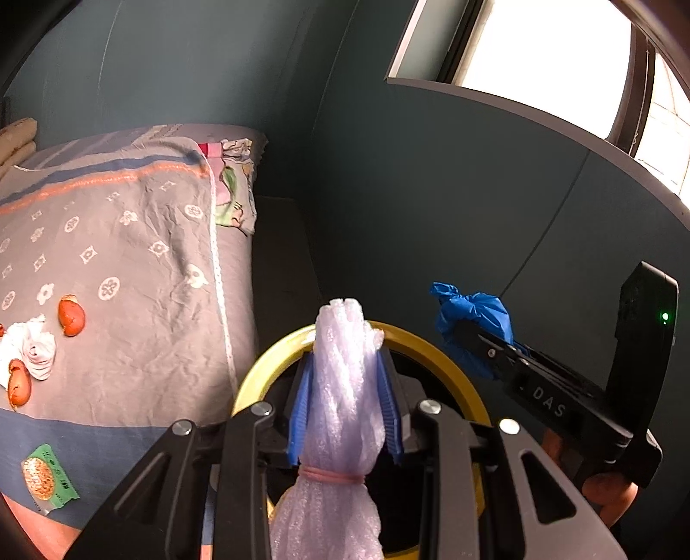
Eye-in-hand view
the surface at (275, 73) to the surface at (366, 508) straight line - 1.685 meters.
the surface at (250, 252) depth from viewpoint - 0.536 meters.
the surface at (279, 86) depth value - 1.131 meters.
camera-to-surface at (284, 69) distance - 1.056 meters.
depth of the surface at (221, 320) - 0.331 meters.
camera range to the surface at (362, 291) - 0.768 meters.
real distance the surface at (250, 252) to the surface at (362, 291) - 0.351 meters.
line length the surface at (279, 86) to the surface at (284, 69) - 0.117 meters.
